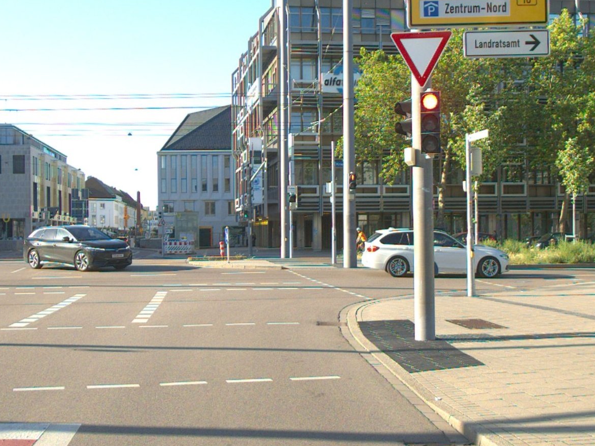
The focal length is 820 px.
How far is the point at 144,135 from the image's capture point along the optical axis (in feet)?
121

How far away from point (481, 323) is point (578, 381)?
5373 mm

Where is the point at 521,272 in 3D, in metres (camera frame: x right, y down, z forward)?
(7.33, 1.55, 27.38)

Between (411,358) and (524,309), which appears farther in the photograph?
(524,309)

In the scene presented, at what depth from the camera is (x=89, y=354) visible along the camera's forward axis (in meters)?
9.77

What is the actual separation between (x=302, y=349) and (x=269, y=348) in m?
0.43

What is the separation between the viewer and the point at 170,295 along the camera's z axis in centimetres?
1879

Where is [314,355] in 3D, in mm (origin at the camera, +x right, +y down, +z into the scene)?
(202, 1546, 10018)

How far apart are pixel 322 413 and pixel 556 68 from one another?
229ft

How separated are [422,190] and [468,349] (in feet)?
194

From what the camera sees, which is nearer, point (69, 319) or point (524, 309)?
point (69, 319)

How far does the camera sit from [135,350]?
10067 mm

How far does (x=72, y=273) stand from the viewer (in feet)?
88.4

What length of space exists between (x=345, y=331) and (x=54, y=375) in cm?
518

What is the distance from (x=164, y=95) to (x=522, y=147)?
3499 cm

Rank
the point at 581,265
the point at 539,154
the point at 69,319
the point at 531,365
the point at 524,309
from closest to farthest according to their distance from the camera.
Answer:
the point at 531,365 → the point at 69,319 → the point at 524,309 → the point at 581,265 → the point at 539,154

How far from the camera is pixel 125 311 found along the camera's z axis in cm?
1512

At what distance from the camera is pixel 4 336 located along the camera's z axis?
11.3 metres

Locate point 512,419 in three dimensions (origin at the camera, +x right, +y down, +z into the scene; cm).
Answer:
(165, 145, 642)

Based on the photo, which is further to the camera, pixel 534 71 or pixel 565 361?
pixel 534 71

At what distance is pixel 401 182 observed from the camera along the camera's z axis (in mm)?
69126

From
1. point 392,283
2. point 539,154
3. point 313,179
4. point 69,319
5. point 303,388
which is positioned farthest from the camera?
point 313,179

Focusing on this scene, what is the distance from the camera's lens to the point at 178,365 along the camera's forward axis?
9.13 metres
